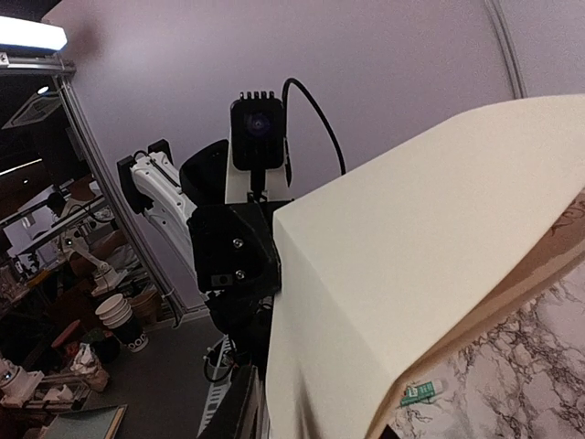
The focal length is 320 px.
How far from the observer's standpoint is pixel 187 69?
0.615 metres

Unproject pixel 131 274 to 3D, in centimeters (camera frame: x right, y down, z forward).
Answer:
(-68.5, 25.6, 127.7)

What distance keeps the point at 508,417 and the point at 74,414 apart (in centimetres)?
81.5

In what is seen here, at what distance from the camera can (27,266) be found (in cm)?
270.9

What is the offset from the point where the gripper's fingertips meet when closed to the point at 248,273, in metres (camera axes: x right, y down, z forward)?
(-0.026, -0.013, 0.118)

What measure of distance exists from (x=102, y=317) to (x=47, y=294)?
294.4cm

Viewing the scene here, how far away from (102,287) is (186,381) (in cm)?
89.5

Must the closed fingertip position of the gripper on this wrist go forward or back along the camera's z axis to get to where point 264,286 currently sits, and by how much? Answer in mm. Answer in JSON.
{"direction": "forward", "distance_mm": 71}

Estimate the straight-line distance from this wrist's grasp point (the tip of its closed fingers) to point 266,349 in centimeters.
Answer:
49.2

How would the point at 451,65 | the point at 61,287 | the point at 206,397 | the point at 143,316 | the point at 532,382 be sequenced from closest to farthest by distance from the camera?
the point at 532,382 < the point at 206,397 < the point at 451,65 < the point at 143,316 < the point at 61,287

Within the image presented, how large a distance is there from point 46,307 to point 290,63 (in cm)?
336.1

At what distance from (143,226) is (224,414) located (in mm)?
765

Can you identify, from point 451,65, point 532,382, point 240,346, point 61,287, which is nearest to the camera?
point 532,382

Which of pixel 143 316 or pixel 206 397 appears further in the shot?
pixel 143 316

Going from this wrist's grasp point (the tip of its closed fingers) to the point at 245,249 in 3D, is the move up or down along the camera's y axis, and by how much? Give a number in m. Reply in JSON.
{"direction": "up", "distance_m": 0.031}

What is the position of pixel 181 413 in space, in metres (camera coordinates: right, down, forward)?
(-0.185, 0.352, 0.469)

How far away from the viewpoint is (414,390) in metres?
0.344

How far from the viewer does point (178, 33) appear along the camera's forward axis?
58.5cm

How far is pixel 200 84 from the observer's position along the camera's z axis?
0.626 meters

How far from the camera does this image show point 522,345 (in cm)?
32.6

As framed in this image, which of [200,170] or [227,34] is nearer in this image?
[200,170]

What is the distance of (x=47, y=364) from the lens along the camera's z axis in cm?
211.4

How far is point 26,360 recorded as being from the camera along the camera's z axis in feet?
6.761

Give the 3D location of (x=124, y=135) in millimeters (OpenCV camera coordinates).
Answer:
(-380, -193, 666)

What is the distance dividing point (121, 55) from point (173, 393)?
0.744m

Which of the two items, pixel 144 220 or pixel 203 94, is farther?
pixel 144 220

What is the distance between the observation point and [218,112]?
25.48 inches
